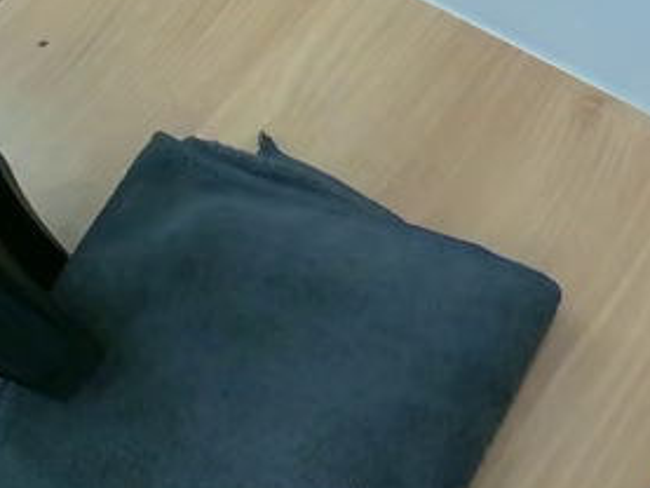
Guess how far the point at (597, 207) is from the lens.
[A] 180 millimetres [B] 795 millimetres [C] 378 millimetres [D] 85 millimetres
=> C
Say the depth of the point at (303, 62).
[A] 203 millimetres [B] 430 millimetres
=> B
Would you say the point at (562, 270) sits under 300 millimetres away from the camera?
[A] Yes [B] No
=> B
